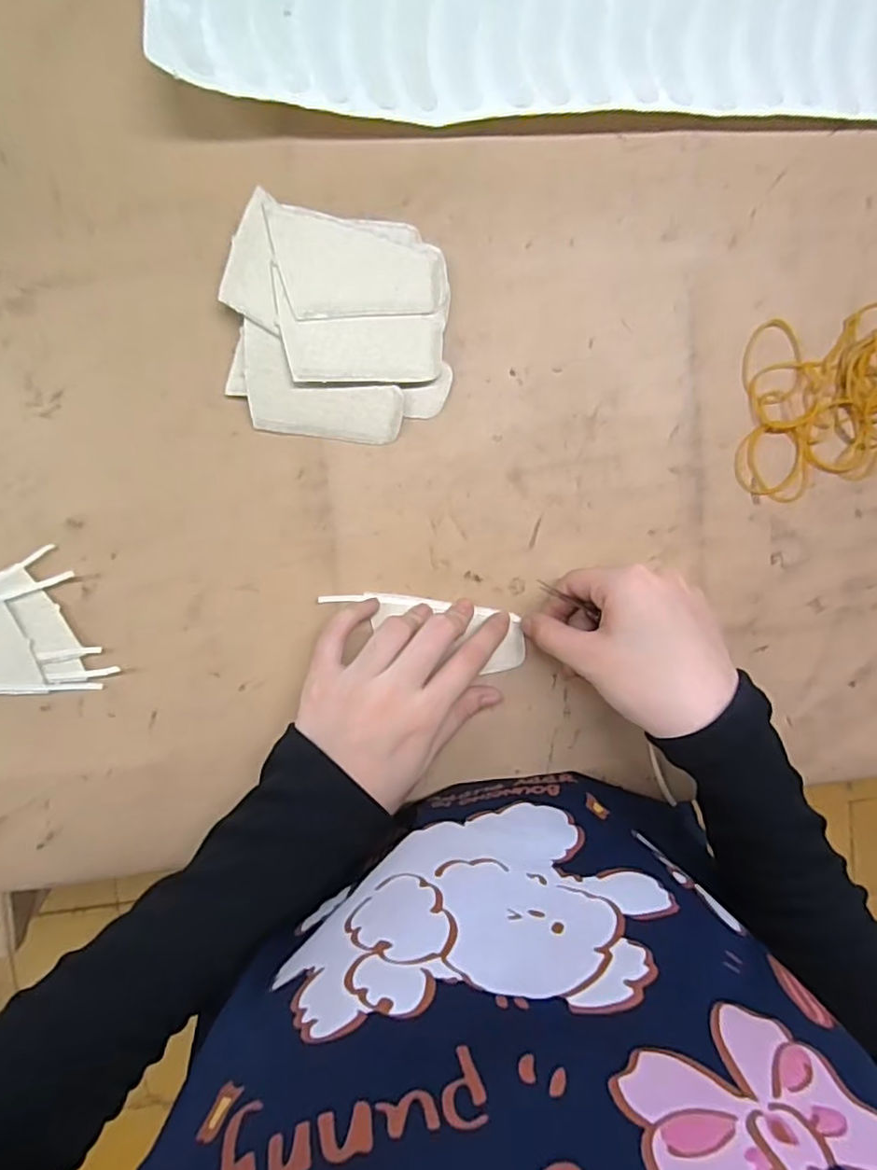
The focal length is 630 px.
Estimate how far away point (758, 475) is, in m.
0.374
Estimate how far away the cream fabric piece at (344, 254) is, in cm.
33.1
